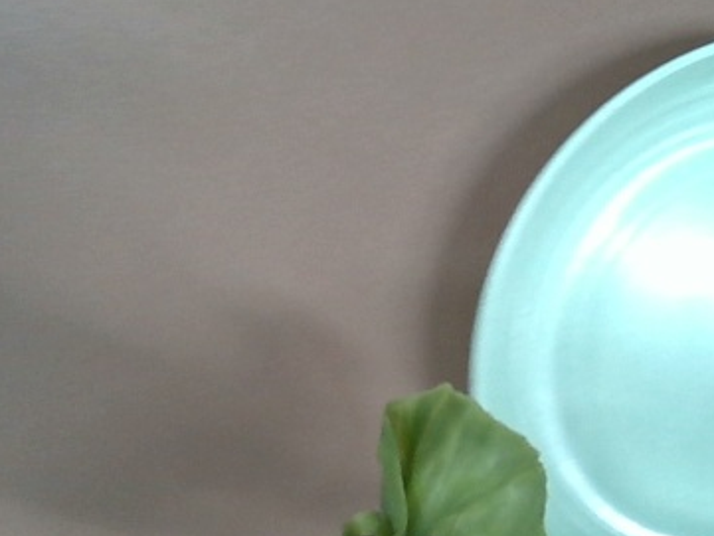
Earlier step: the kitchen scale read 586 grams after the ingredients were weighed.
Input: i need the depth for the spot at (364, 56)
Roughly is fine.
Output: 23 centimeters
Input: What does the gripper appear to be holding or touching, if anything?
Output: Can't tell; no gripper fingers are visible
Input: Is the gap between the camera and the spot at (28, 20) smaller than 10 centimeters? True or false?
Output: False
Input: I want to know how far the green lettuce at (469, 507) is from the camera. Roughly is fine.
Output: 16 centimeters
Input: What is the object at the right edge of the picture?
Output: A mint-coloured plate or shallow dish
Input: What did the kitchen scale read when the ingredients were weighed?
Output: 586 grams
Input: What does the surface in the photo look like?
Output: Plain brownish-grey surface
